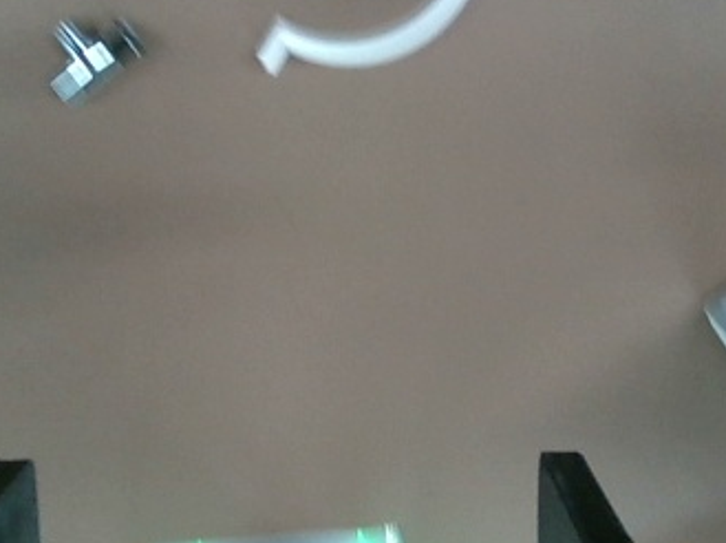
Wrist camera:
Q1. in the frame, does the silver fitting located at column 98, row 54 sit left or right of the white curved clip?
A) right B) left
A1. B) left

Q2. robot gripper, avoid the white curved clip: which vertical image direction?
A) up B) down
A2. B) down

